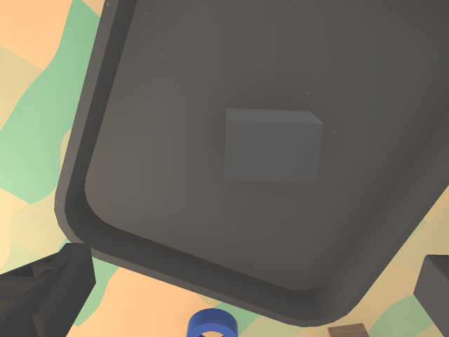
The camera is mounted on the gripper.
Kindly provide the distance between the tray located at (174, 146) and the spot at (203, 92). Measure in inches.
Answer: 2.0 in
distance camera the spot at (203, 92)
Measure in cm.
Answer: 24.6 cm
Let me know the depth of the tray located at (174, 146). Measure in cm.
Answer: 26.3 cm
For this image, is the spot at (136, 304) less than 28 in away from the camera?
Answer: Yes
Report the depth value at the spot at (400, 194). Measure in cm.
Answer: 26.4 cm
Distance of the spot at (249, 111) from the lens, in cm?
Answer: 24.1 cm
